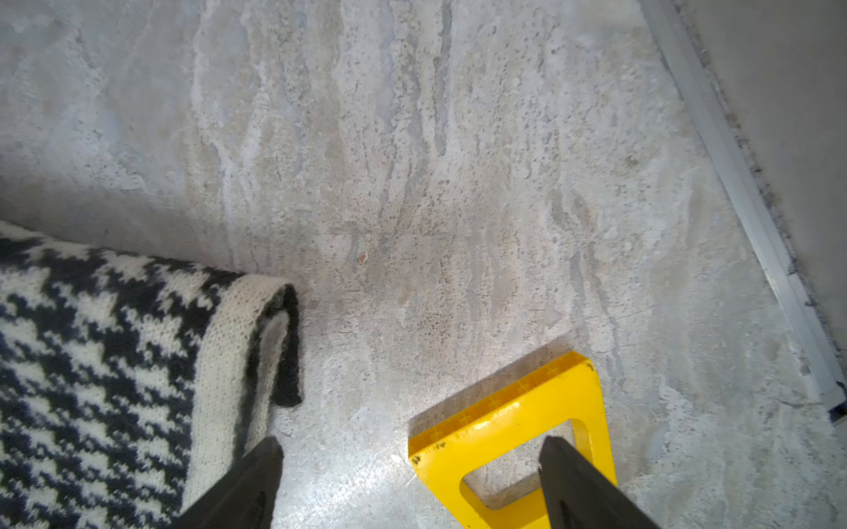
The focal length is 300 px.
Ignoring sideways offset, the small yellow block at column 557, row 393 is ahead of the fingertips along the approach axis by 4.2 centimetres.
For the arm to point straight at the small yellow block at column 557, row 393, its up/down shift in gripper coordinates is 2.2 centimetres down.
